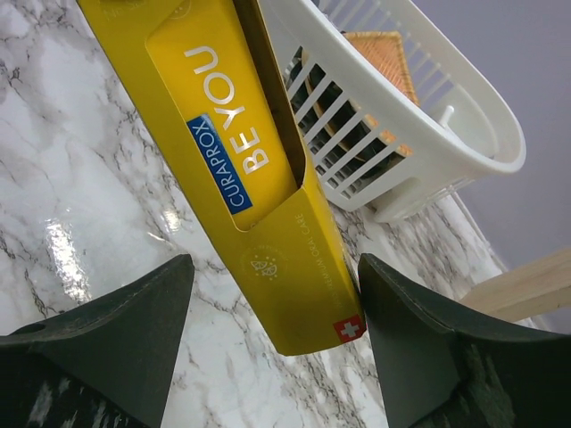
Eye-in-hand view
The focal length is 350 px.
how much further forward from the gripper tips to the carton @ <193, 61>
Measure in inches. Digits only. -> 0.7
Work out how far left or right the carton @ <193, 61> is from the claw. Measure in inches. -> 0.8 to the left
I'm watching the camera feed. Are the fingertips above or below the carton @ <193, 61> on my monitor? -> below
